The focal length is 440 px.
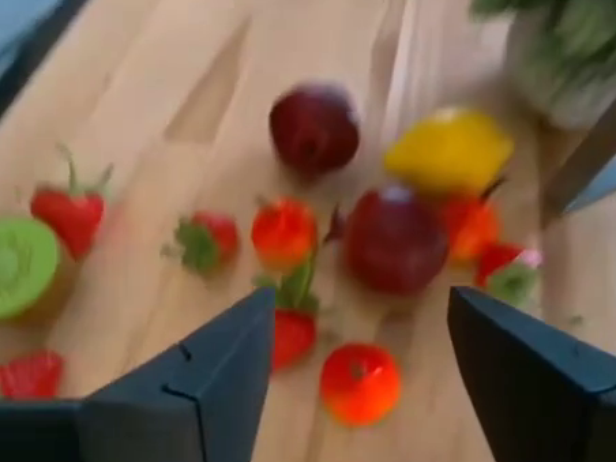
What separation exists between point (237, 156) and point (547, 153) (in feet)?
0.570

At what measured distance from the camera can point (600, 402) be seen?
5.5 centimetres

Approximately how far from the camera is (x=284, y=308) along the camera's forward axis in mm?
179

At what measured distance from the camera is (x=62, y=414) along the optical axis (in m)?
0.035

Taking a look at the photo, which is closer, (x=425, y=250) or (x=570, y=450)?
(x=570, y=450)

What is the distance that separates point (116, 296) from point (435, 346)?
0.491ft

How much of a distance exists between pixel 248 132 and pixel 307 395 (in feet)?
0.490

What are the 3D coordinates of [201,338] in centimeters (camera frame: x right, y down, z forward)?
(-1.8, 1.8, 7.6)

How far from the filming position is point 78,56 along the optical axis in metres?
0.298

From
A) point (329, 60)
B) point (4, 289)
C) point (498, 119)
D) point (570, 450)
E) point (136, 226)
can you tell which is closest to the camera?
point (570, 450)

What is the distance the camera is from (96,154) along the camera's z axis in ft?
0.836

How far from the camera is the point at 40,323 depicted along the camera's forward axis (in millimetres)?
207

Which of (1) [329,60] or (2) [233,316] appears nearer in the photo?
(2) [233,316]

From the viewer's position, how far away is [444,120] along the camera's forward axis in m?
0.206

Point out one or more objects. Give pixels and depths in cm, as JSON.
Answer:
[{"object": "potted plant", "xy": [578, 36], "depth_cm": 16.5}]

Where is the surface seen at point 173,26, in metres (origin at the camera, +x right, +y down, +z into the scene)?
(-0.094, -0.143, 0.309)

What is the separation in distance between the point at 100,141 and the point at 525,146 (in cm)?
24.5

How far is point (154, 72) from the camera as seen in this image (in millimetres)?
287
